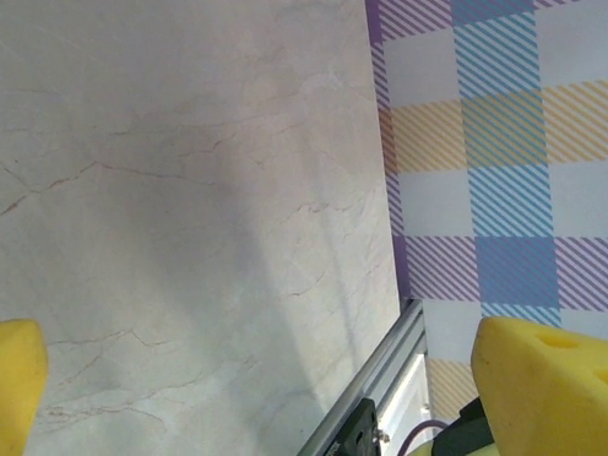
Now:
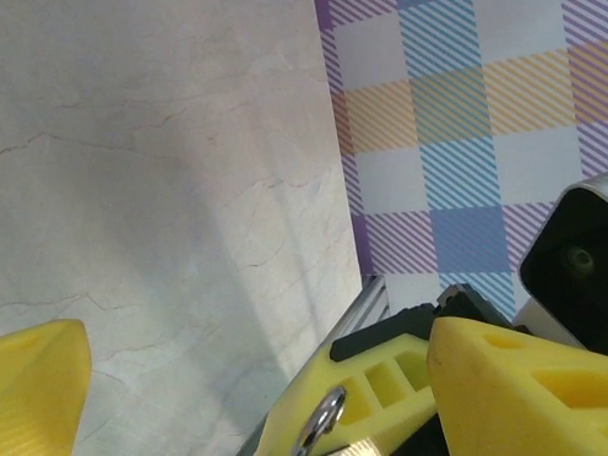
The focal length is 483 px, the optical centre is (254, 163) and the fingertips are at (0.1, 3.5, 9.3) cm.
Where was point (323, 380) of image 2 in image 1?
out of view
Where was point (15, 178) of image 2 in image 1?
[66, 211]
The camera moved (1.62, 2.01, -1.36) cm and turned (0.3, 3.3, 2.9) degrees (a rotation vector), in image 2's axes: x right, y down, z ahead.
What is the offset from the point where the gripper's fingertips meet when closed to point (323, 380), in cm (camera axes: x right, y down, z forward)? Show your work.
Same point in image 1: out of view, so can't triangulate
Depth by eye ≈ 12.9 cm
Right of the camera = (x - centre x) * depth / focal length = (323 - 254) * 12.9 / 483 = 1.8 cm
Down from the camera = (y - centre y) * depth / focal length = (380 - 163) * 12.9 / 483 = 5.8 cm
From the fingertips = (right, down, depth) - fingertips = (1.8, 5.8, 12.9) - (0.1, 3.5, 9.3) = (1.7, 2.3, 3.6) cm
Is that point where the fingertips would close? no
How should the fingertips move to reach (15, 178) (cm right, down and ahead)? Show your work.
Same point in image 1: (66, 211)
Lens distortion: small
With the camera's turn undone = (66, 211) rotated by (-0.3, -3.3, -2.9) degrees = (36, 225)
Parallax in y = 225 - 178 = 47 px
Pixels from centre = 225 - 163 = 62 px
Depth = (focal length * move down - pixels from centre * move ahead) / parallax = (483 * 2.01 - 62 * (-1.36)) / 47 = (970.83 - (-84.32)) / 47 = 1055.15 / 47 = 22.5 cm
Right of the camera = (x - centre x) * depth / focal length = (15 - 254) * 22.5 / 483 = -11.1 cm
Down from the camera = (y - centre y) * depth / focal length = (178 - 163) * 22.5 / 483 = 0.7 cm
From the fingertips = (right, down, depth) - fingertips = (-11.1, 0.7, 22.5) - (0.1, 3.5, 9.3) = (-11.2, -2.8, 13.2) cm
Is that point where the fingertips would close? no
